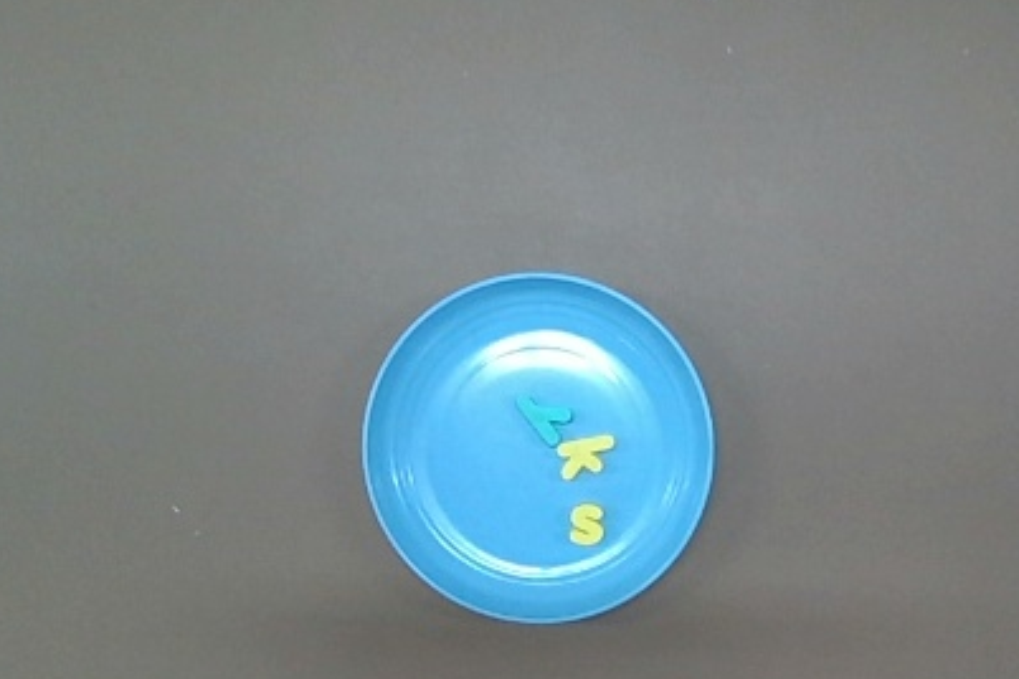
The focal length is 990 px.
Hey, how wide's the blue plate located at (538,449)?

19.6 cm

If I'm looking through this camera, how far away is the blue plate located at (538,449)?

The camera is 56.9 cm from the blue plate located at (538,449).

